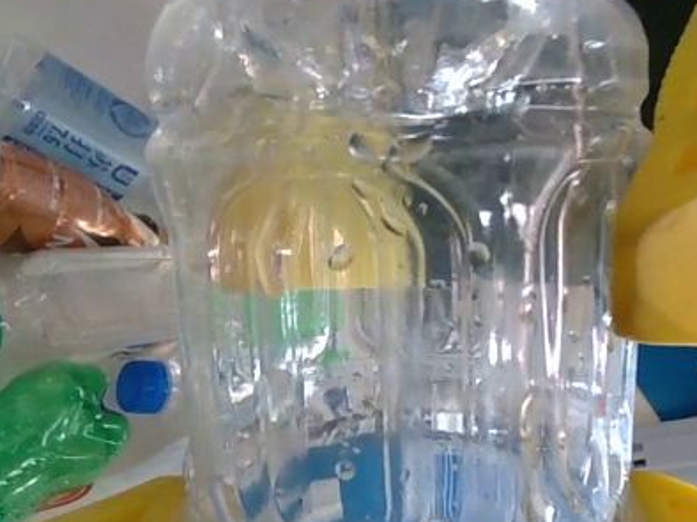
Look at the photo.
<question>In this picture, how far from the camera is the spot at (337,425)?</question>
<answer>Around 7.6 cm.</answer>
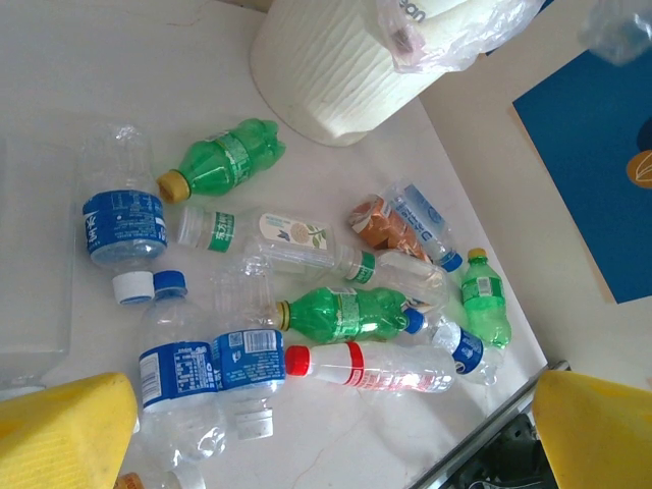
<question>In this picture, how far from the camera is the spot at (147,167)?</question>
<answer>Around 36.1 cm.</answer>
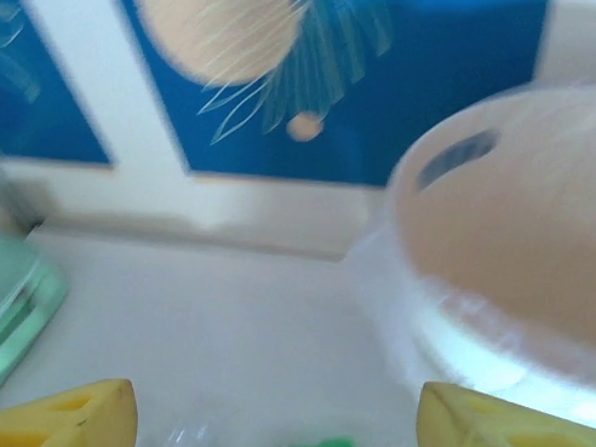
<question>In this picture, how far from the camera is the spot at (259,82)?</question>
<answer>Around 52.5 cm.</answer>
